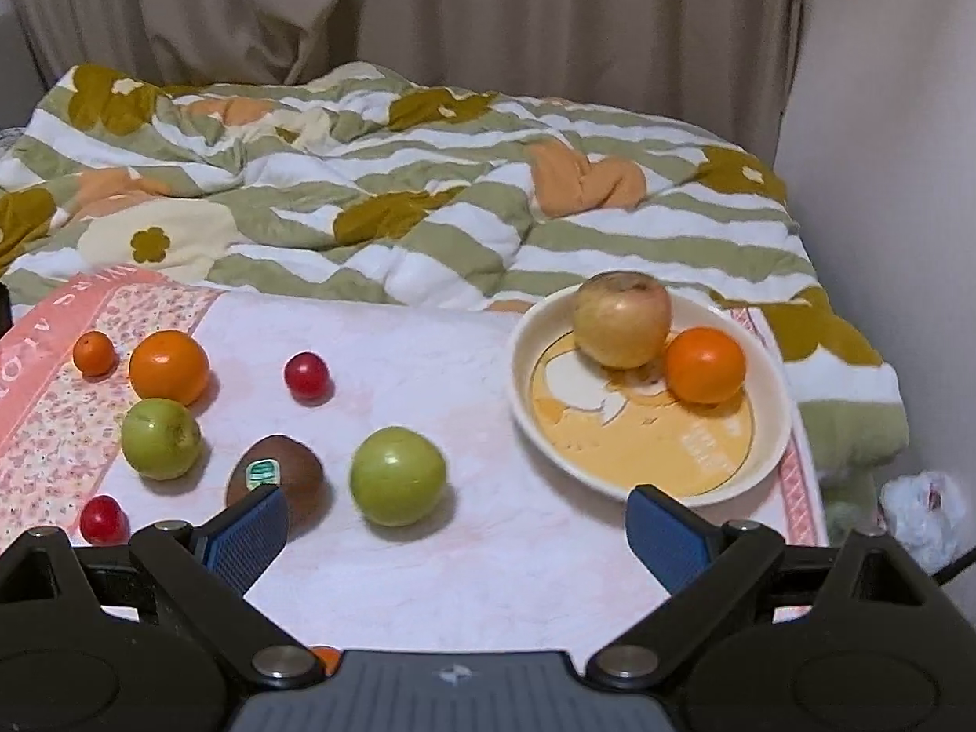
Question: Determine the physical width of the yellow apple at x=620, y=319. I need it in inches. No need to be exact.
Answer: 3 inches

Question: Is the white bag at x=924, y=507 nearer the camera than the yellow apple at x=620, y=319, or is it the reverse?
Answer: the yellow apple

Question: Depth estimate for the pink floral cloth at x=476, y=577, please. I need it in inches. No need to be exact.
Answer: 12 inches

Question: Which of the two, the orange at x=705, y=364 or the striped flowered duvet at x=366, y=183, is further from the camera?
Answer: the striped flowered duvet

